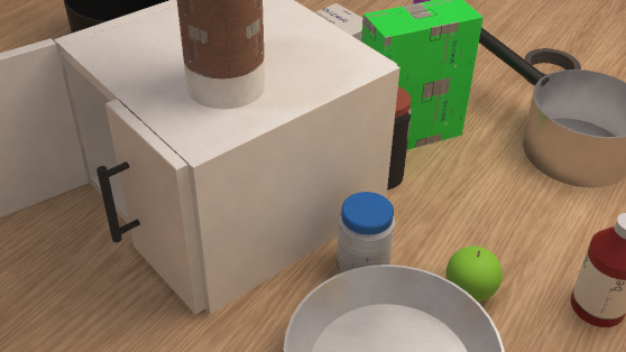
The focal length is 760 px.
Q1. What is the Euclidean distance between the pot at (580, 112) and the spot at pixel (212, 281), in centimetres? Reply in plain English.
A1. Roughly 66.7 cm in a straight line.

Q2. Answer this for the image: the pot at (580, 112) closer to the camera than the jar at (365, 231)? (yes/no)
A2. No.

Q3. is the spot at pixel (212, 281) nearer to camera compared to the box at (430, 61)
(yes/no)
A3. Yes.

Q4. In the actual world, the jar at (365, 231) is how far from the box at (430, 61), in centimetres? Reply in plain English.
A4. Roughly 29.6 cm.

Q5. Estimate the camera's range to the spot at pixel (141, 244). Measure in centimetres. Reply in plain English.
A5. Somewhere near 95.6 cm.

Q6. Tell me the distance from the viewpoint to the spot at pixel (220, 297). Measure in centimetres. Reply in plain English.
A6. It's roughly 90.6 cm from the lens.

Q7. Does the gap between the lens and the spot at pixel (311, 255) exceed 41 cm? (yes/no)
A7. Yes.

